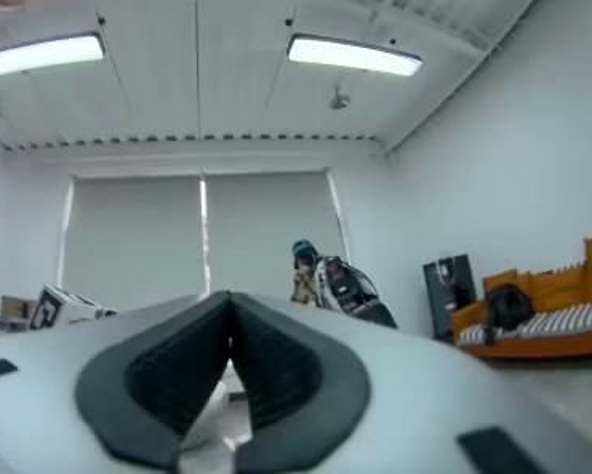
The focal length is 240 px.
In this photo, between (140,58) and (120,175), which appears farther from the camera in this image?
(120,175)

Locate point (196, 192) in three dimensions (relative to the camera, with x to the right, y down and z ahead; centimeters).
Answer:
(-128.3, -54.2, 289.4)

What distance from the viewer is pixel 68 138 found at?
1.979 m

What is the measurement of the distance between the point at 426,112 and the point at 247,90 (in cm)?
234.9

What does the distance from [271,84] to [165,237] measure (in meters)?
2.174

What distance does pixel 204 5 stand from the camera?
3.650ft

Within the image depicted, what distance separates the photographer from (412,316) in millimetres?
3327

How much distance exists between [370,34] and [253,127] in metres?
1.695

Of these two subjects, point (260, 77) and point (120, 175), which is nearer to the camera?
point (260, 77)

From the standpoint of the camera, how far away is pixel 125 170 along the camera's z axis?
8.224 ft

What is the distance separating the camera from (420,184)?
3399 millimetres

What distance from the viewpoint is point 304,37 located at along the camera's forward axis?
1.296m

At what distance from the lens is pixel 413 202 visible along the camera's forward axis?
3562mm

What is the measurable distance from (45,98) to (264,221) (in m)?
2.983

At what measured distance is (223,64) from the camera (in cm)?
170.2

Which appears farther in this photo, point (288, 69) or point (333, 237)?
point (333, 237)

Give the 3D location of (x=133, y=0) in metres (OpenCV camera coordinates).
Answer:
(-0.995, -1.524, 0.842)

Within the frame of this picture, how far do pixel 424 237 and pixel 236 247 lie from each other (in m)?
2.623

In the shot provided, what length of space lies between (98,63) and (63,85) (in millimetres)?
528

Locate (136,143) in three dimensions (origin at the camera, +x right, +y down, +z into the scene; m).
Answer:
(-2.018, -1.144, 2.465)

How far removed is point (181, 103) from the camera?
79.82 inches
